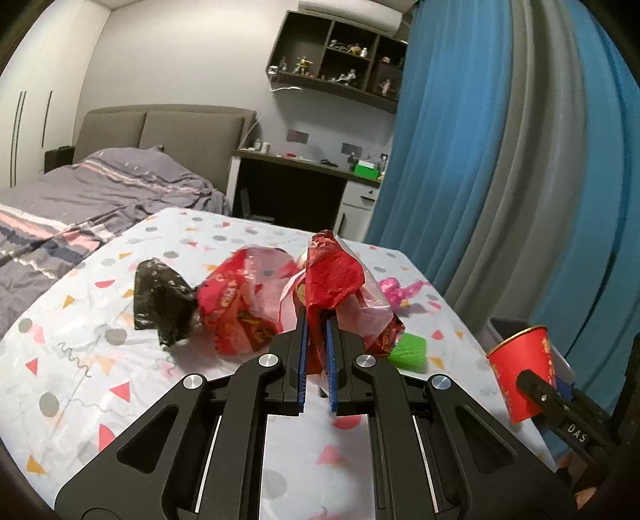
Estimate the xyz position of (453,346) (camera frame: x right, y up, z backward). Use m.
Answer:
(0.241, -0.162, -0.363)

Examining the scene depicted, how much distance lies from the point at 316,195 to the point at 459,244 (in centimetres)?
107.4

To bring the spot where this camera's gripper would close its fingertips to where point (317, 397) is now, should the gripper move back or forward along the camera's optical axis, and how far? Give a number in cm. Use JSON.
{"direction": "forward", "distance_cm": 10.1}

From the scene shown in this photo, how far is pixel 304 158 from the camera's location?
189.2cm

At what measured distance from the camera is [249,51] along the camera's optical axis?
1.42 metres

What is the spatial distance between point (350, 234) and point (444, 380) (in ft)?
5.01

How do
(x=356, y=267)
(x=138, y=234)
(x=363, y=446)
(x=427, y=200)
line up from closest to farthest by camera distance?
(x=356, y=267), (x=363, y=446), (x=138, y=234), (x=427, y=200)

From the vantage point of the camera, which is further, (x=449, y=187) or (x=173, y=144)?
(x=173, y=144)

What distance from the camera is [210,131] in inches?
58.86

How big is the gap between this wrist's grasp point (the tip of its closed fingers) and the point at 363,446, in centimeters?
16.7

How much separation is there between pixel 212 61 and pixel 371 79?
131.6cm

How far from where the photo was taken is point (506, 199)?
0.47 m

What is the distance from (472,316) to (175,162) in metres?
1.86

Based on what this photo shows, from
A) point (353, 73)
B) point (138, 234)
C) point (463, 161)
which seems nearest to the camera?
point (138, 234)

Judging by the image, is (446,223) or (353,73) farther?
(353,73)

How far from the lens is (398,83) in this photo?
149.9 cm

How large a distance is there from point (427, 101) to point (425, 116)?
88 millimetres

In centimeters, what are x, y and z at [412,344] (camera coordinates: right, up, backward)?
(13.1, -12.2, -30.1)

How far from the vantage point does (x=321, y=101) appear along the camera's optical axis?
1694 millimetres

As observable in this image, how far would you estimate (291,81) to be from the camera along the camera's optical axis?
149.7 cm

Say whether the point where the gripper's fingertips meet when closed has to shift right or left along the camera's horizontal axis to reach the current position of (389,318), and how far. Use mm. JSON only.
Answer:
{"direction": "right", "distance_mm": 38}

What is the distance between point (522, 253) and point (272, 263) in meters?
0.61

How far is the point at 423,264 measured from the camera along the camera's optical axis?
0.86 meters

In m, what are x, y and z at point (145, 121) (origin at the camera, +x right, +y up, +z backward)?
(-1.418, 1.110, -1.429)

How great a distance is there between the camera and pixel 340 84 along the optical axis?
1421mm

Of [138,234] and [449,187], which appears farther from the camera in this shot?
[449,187]

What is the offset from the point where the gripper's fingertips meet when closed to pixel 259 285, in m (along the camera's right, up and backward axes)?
(-0.055, 0.005, -0.100)
